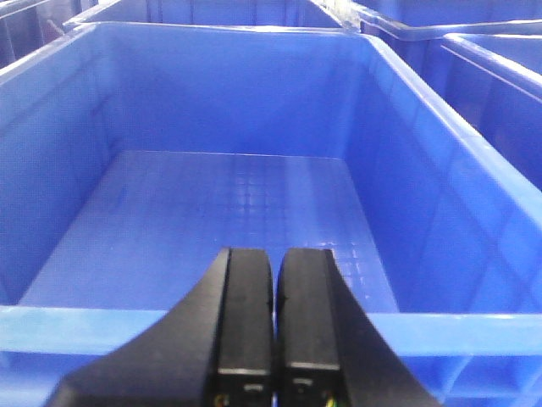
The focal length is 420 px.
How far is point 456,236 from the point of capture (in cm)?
24.6

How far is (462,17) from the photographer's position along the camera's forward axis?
883mm

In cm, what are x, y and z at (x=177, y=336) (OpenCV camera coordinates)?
(-1.5, 2.7, 7.5)

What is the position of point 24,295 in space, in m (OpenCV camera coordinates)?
(-0.186, 0.087, 0.331)

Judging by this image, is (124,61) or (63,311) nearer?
(63,311)

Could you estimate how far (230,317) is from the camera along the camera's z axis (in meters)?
0.086

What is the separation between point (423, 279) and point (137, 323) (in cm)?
22.3

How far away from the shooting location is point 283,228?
41.8cm

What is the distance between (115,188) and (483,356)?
0.415 m

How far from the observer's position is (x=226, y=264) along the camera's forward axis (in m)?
0.104

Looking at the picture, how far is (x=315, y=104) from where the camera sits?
1.655 ft

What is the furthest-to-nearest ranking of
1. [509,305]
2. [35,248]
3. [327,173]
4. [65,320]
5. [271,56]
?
[327,173], [271,56], [35,248], [509,305], [65,320]

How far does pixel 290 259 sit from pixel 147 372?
5.1 centimetres

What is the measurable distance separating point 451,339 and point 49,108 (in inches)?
13.80

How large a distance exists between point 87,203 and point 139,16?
462 millimetres

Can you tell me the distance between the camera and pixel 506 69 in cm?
39.8

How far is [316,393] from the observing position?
74 millimetres

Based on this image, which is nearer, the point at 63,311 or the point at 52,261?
the point at 63,311

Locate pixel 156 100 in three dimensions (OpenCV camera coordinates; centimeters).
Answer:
(-12.7, -10.2, 50.6)

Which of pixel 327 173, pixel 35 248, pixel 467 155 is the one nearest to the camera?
pixel 467 155

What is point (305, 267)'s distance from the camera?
4.10 inches

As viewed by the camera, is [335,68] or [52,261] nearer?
[52,261]

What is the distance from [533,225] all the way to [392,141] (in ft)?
0.628
